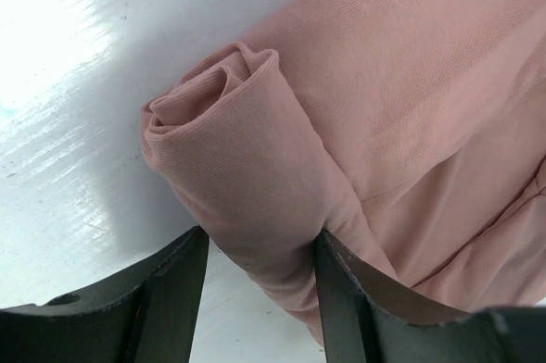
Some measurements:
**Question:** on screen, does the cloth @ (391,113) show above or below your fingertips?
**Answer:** above

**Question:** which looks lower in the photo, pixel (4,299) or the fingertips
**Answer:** pixel (4,299)

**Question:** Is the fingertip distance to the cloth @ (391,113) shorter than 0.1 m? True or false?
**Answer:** true

